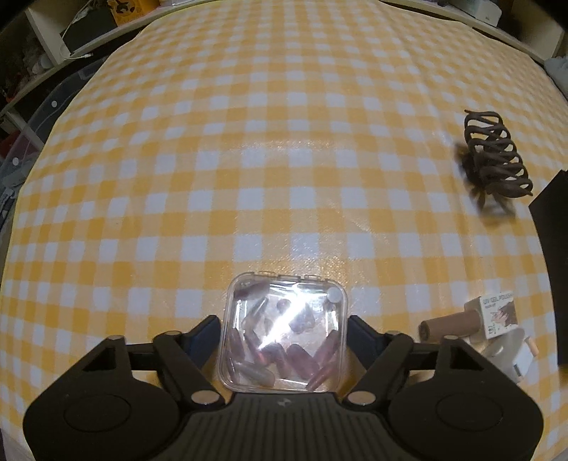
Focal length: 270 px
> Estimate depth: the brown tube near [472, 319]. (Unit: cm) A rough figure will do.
Roughly 13 centimeters from the viewpoint.
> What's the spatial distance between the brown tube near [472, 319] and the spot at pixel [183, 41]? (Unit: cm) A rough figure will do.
I'd say 43 centimeters.
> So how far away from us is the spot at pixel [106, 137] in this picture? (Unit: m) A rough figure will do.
The camera is 0.19 meters from the spot at pixel [106, 137].
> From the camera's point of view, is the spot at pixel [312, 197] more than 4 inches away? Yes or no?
Yes
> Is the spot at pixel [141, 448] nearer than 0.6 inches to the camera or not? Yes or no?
No
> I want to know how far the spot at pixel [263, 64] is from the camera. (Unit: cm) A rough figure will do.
Looks like 22 centimeters.
